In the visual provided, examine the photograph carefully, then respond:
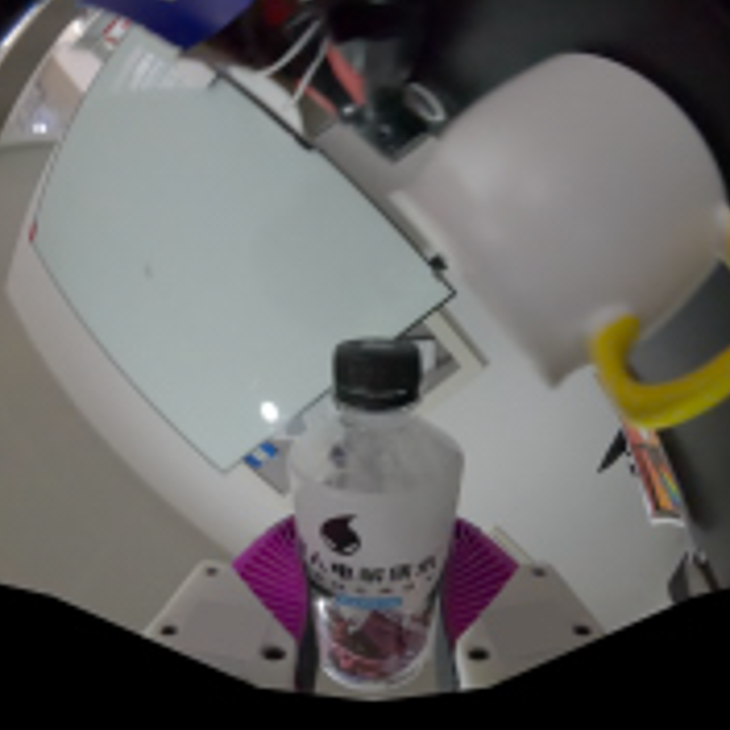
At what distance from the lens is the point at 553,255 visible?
65 mm

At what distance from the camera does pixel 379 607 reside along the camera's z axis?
0.346 feet

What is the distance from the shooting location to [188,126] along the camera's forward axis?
1.981ft

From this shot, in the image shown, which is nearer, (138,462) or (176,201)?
(176,201)

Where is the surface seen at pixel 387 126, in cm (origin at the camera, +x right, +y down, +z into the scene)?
(1.7, -19.5, 25.0)

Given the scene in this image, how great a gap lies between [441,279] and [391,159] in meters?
0.399

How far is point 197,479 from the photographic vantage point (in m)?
1.571

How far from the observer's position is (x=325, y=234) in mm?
675

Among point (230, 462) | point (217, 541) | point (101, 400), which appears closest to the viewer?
point (230, 462)

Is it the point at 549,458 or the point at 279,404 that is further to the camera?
the point at 549,458

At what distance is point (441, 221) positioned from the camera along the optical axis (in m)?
0.077

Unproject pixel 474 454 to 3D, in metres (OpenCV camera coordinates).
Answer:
(0.432, 0.350, 1.355)

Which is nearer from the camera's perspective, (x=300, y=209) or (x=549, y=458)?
(x=300, y=209)

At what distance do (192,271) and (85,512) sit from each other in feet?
4.768

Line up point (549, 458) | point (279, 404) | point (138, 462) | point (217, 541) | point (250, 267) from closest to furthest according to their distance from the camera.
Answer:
1. point (250, 267)
2. point (279, 404)
3. point (549, 458)
4. point (138, 462)
5. point (217, 541)

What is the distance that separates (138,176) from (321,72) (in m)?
0.735

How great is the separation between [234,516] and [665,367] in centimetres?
186.7

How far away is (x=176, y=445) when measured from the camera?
4.925 ft

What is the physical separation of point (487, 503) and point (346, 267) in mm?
1238

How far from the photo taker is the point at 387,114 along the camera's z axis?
0.241 metres

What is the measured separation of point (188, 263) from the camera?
30.01 inches

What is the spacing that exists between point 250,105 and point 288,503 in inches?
60.06

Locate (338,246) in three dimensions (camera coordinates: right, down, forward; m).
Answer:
(-0.053, -0.231, 0.682)
